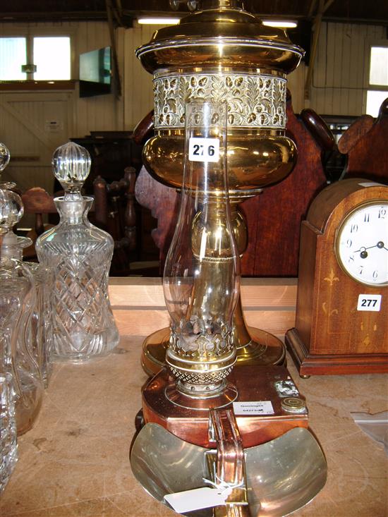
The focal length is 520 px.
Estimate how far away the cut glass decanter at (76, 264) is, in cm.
86.7
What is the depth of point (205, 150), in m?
0.614
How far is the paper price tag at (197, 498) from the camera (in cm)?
52.5
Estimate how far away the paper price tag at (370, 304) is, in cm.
79.8
